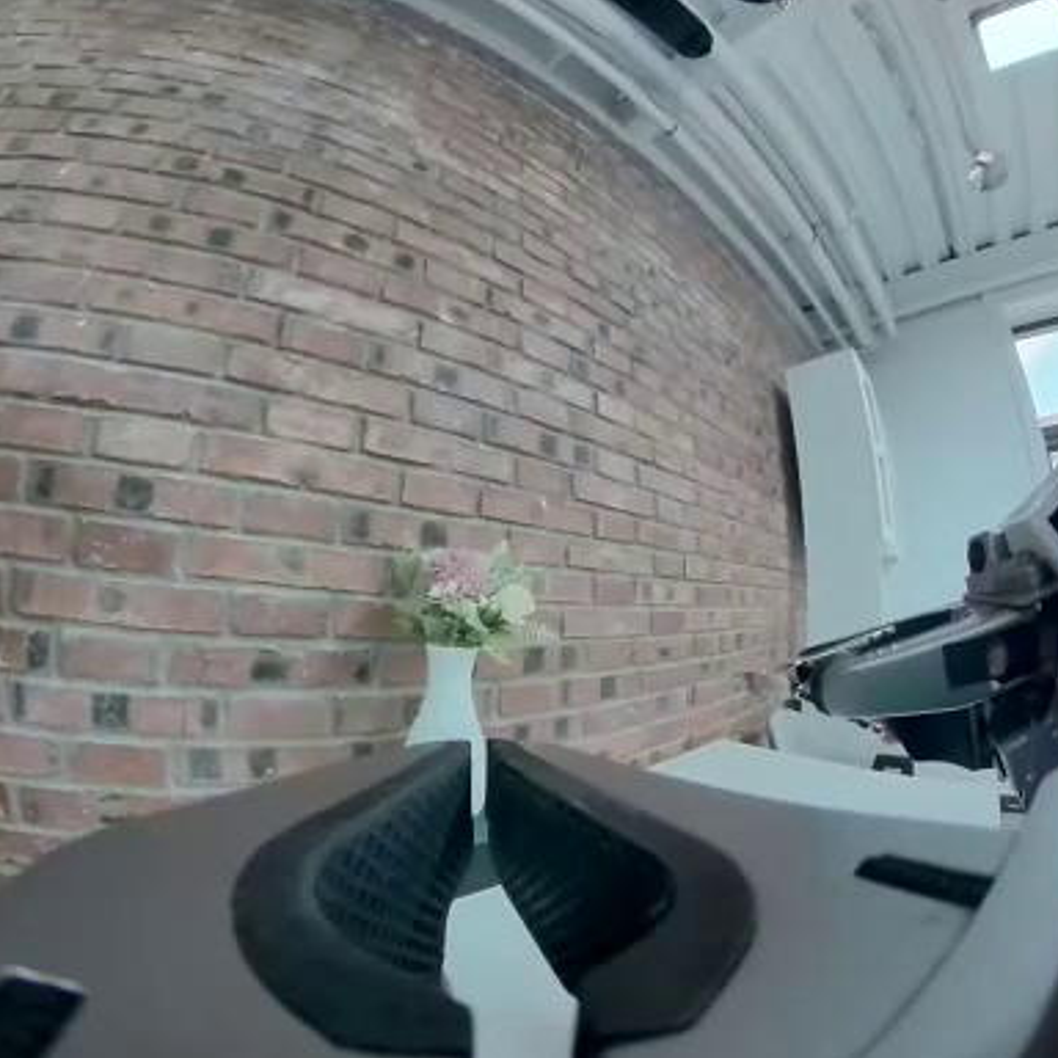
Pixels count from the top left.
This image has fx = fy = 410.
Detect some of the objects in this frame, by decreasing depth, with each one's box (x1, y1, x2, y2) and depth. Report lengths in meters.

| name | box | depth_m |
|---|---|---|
| white cabinet | [788, 350, 901, 645] | 1.115 |
| white vase | [408, 645, 485, 816] | 0.446 |
| pink flower bouquet | [394, 546, 557, 653] | 0.411 |

